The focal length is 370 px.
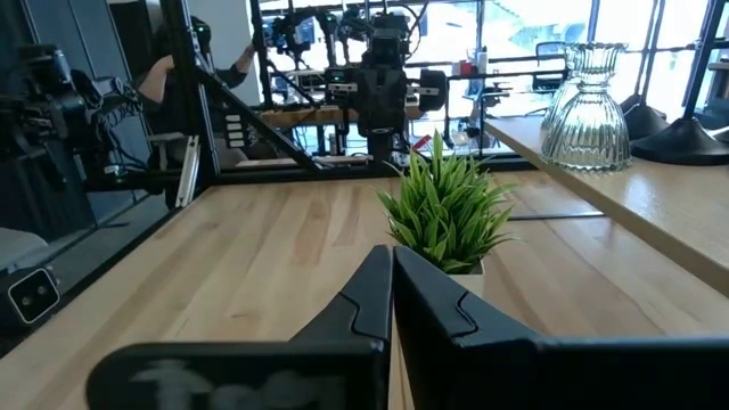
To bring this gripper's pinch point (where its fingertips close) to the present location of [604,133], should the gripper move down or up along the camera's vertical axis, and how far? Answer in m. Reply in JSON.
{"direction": "up", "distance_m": 0.071}

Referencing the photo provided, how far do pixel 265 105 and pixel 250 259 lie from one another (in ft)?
4.938

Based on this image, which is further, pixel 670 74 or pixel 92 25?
pixel 670 74

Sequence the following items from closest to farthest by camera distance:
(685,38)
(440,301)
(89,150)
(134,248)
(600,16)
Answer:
1. (440,301)
2. (134,248)
3. (89,150)
4. (685,38)
5. (600,16)

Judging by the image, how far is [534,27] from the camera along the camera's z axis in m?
4.062

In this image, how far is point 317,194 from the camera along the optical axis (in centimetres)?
69.8

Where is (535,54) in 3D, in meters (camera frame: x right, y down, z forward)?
(1.949, -1.677, 4.161)

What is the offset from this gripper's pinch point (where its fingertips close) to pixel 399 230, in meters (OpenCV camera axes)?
(0.018, 0.004, 0.189)

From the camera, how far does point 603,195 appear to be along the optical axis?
23.7 cm

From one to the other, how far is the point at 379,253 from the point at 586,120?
0.261m

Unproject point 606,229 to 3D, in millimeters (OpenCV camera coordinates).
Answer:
(331, 36, 501)

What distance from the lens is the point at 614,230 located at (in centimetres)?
49.6

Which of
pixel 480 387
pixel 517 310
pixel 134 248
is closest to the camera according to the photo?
pixel 480 387

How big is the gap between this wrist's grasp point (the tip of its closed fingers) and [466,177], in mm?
211

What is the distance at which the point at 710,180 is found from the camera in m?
0.248

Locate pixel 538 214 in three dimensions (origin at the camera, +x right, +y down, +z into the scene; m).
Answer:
(0.262, 0.018, 0.554)

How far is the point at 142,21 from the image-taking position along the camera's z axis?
277.0 centimetres

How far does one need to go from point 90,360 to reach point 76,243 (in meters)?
2.844

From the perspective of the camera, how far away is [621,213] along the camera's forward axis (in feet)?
0.719

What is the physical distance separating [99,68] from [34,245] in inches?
99.50

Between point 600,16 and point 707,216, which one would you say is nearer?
point 707,216

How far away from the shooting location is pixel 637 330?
12.66 inches

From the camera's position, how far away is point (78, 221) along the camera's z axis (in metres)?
2.738

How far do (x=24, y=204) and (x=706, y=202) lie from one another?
325.9 centimetres

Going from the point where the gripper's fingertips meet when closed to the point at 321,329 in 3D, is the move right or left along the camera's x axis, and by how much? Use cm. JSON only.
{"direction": "left", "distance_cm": 1.7}

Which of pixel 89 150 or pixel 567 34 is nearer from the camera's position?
pixel 89 150

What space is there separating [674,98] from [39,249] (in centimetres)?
482.6
